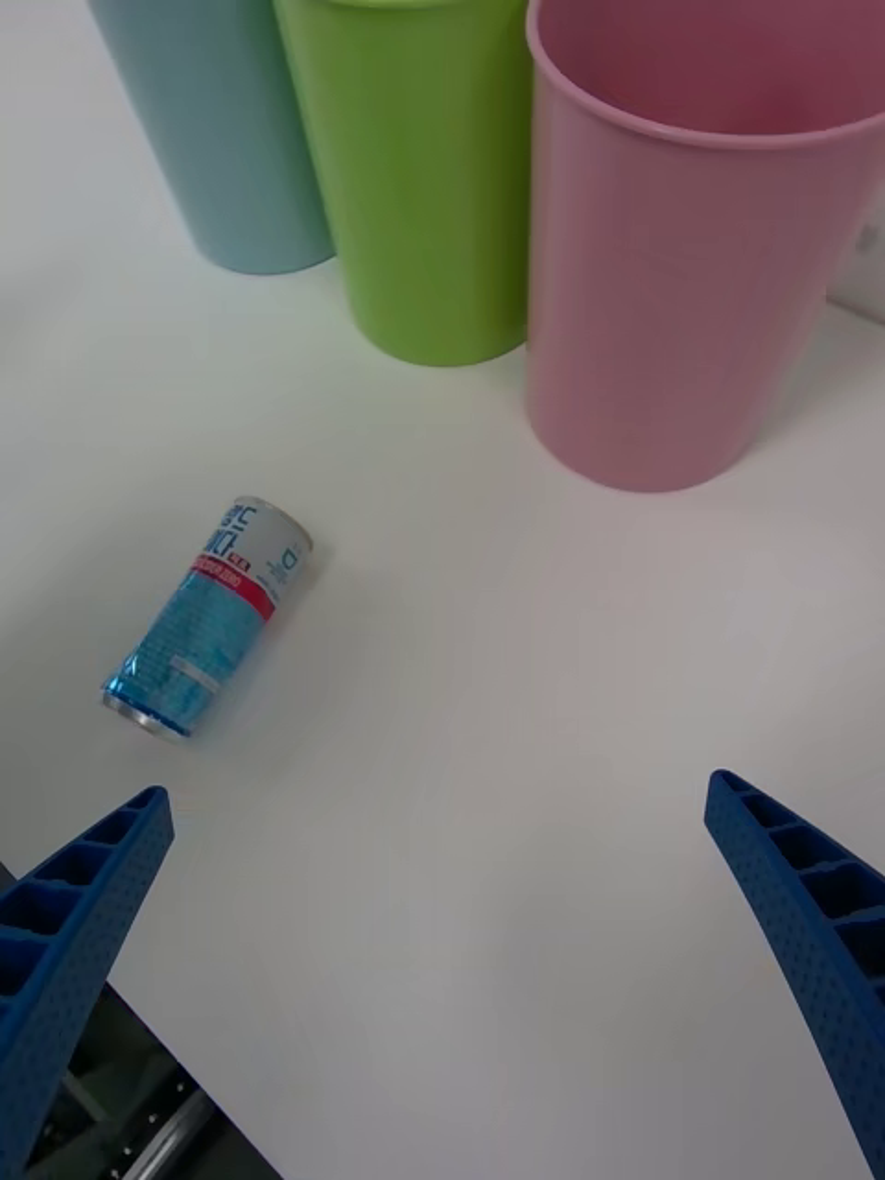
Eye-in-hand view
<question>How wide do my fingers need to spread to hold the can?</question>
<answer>51 mm</answer>
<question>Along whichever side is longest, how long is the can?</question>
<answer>131 mm</answer>
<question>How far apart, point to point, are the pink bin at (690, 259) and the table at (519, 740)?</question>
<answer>236 mm</answer>
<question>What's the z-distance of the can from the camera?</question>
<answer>370 mm</answer>
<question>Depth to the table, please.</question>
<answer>377 mm</answer>
